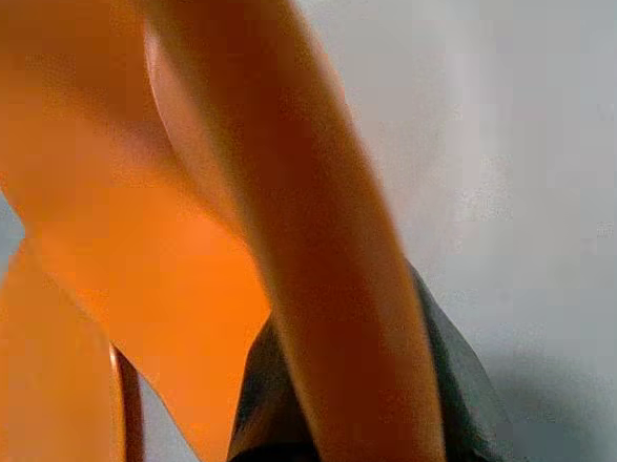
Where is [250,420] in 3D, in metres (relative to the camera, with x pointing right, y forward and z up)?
(-0.008, 0.062, -0.028)

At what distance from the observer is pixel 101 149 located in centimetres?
14.1

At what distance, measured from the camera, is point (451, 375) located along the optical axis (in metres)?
0.062

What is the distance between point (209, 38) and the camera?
0.335 ft

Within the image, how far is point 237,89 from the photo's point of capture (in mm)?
99

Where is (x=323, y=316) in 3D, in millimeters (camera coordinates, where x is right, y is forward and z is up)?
(2, 69, -14)

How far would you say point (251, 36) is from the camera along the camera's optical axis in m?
0.106

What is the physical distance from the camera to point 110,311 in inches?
5.41

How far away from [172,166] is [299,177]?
0.228ft

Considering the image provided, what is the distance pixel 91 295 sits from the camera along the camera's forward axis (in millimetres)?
140

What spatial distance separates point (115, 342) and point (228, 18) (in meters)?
0.102

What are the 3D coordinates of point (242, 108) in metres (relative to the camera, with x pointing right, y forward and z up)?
(-0.015, 0.098, 0.028)

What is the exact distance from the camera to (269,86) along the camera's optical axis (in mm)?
101

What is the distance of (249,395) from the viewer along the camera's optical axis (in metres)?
0.066
